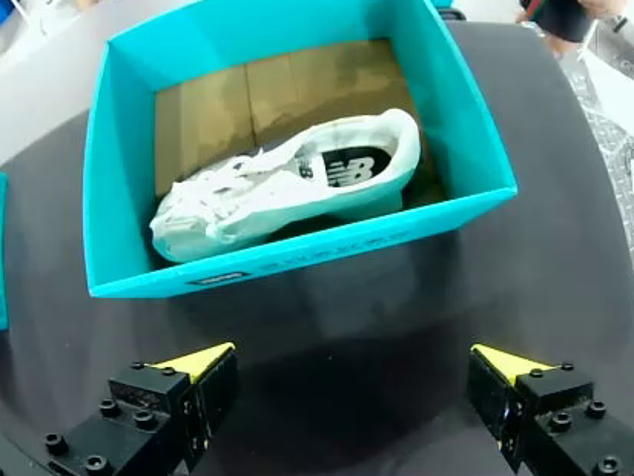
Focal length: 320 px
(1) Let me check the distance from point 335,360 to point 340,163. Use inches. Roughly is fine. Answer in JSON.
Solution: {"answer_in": 8}
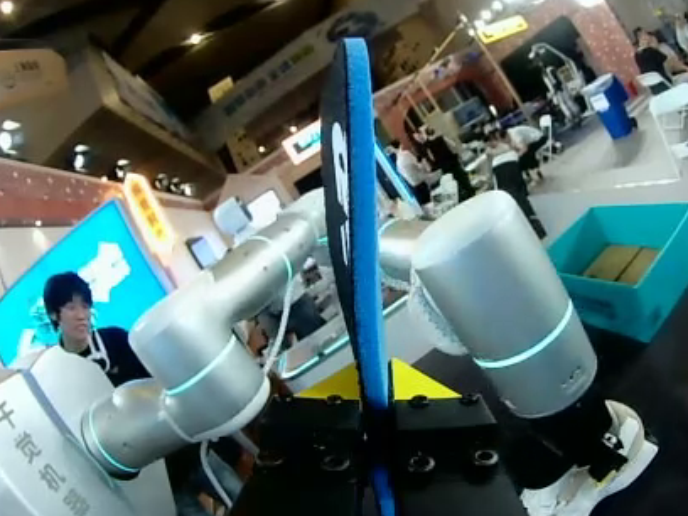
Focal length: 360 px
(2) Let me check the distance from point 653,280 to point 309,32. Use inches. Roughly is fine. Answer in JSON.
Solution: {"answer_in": 276}
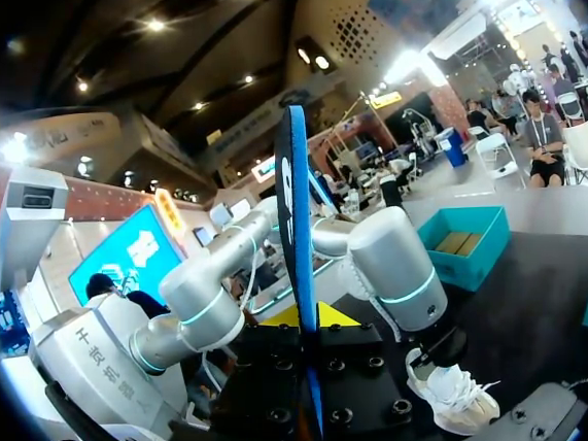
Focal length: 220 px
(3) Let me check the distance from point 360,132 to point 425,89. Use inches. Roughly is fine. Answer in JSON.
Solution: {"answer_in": 99}
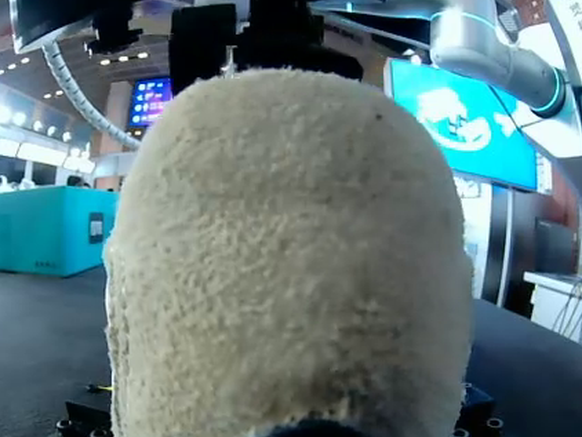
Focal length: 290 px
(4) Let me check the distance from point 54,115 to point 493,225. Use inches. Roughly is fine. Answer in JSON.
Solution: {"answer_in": 260}
